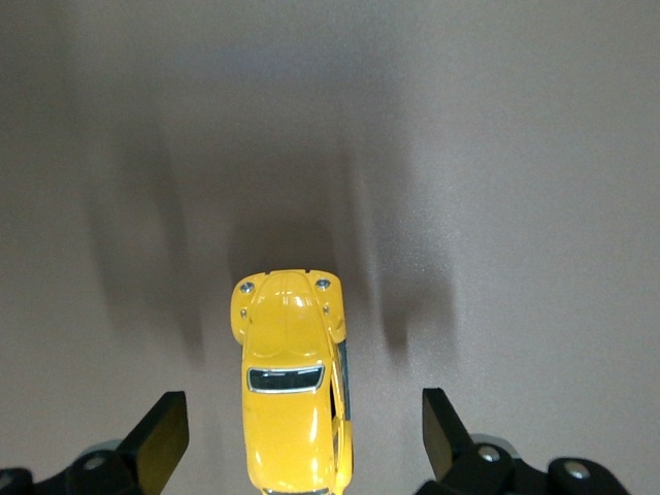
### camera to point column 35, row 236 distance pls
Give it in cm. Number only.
17.7

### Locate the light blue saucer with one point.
Light blue saucer not visible

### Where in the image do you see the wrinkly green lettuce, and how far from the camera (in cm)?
Not in the image

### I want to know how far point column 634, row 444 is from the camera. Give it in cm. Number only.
18.0

